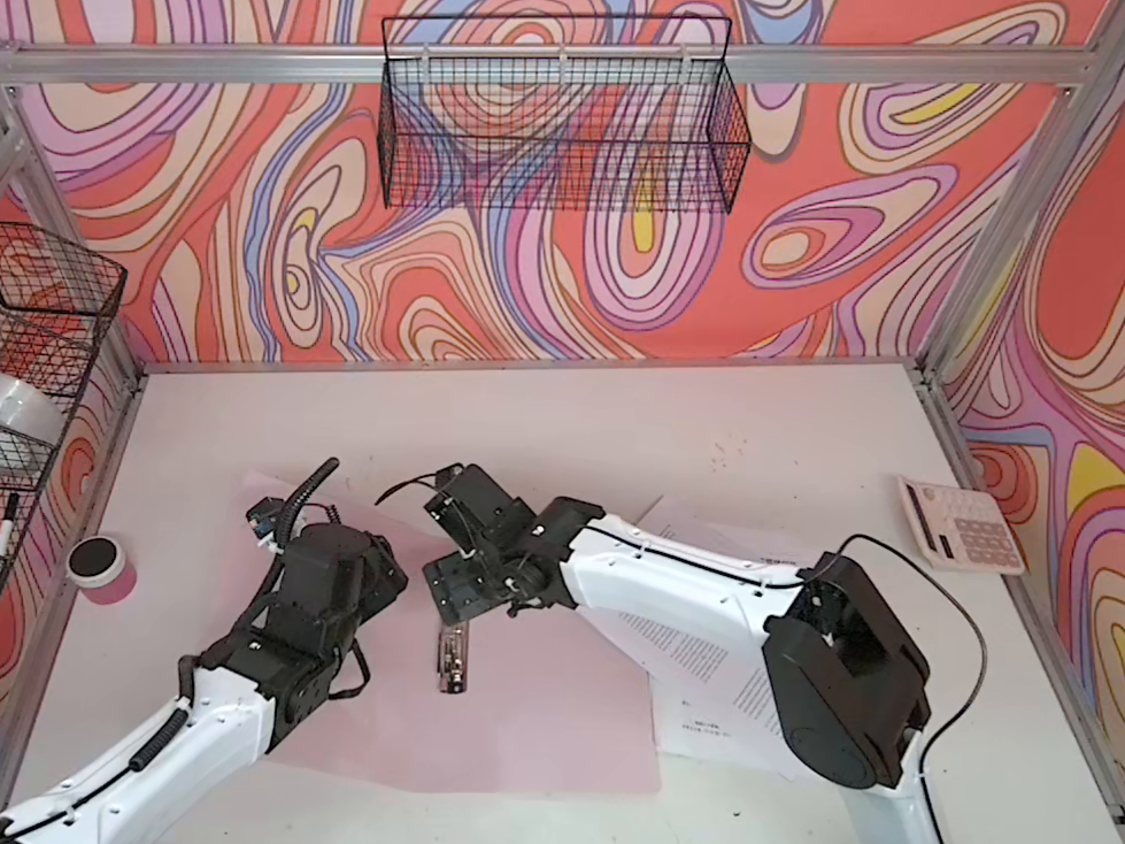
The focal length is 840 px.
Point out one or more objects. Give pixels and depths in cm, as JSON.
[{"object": "pink tape roll", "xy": [94, 562], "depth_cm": 95.3}]
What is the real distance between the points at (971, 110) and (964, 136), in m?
0.030
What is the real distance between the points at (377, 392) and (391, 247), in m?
0.228
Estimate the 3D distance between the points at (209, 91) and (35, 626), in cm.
66.7
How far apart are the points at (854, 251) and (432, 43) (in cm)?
62.8
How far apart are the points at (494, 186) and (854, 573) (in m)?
0.706
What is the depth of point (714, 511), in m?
1.088
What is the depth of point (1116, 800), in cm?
88.9
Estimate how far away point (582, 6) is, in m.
0.913
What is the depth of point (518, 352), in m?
1.266
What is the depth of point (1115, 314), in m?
0.913
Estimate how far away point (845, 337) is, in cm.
127.0
